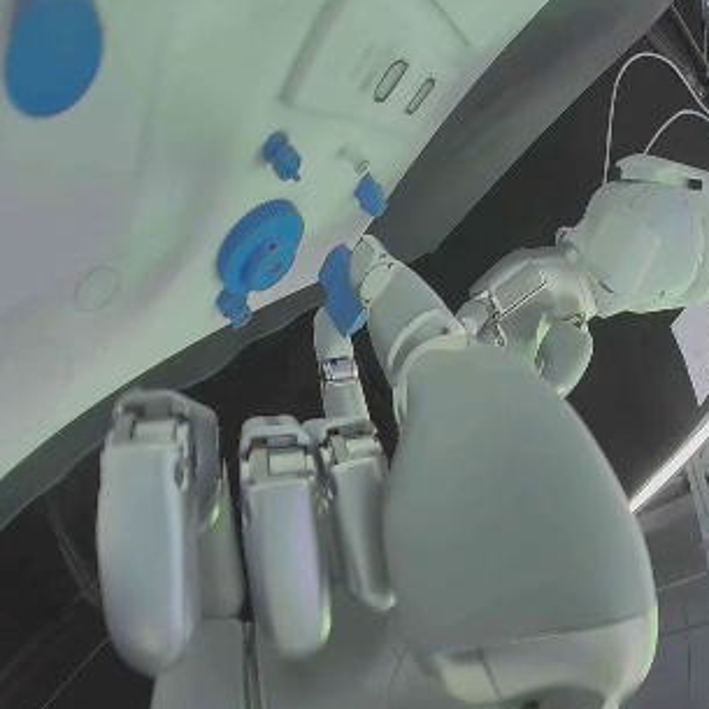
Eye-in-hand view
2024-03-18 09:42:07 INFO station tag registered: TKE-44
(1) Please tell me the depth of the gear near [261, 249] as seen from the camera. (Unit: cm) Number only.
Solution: 18.6
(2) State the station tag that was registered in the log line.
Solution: TKE-44
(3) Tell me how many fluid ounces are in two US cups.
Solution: Two US cups hold 16 US fluid ounces.
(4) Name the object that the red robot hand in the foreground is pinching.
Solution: The hand is grey-white, not red; it's pinching a small blue piece.
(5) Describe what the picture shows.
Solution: A pale robotic hand pinches a small blue piece beside a light surface holding a blue gear and other blue parts, with another robotic hand in the background.
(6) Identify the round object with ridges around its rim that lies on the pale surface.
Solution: It is a blue gear.
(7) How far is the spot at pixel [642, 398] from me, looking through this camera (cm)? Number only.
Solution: 74.9
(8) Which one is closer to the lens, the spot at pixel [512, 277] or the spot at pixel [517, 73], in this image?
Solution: spot at pixel [512, 277]
